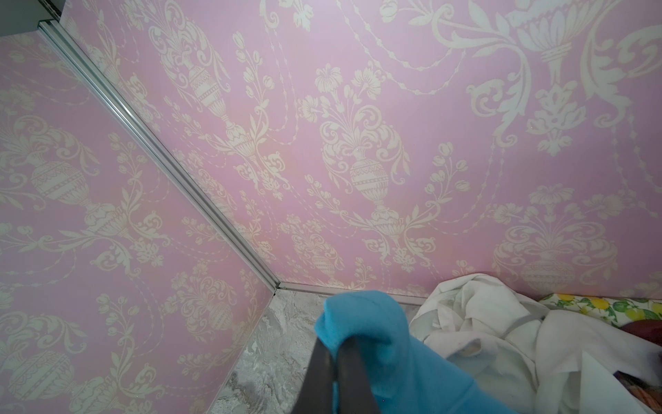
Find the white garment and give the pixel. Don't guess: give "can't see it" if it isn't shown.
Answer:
(483, 323)
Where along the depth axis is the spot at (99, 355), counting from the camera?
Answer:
about 562 millimetres
